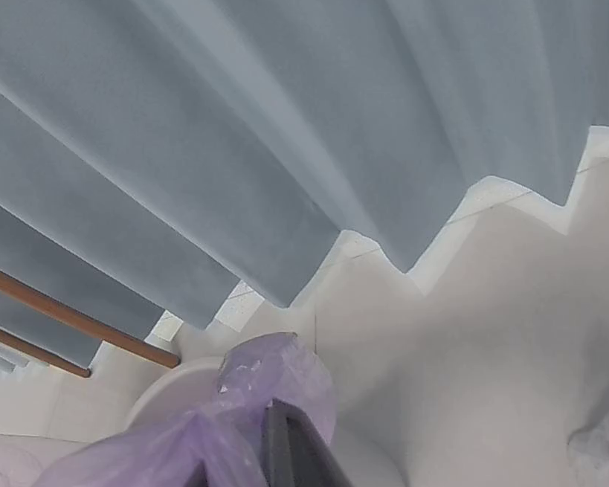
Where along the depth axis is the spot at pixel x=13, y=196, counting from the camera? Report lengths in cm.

about 38.3 cm

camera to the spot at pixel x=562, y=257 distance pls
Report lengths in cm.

about 39.9 cm

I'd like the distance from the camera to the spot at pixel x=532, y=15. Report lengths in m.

about 0.237 m

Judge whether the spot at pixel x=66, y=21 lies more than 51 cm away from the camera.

no

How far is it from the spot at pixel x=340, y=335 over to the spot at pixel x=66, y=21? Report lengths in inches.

about 19.2 in

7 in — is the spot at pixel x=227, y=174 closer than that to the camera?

no

